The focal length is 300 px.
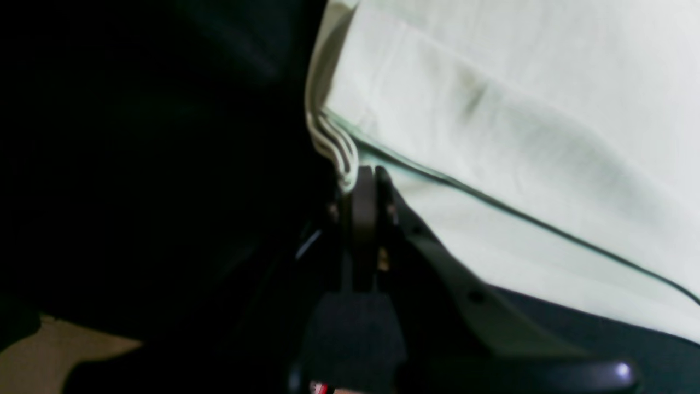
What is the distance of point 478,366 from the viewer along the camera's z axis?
4.5 cm

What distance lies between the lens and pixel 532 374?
45 mm
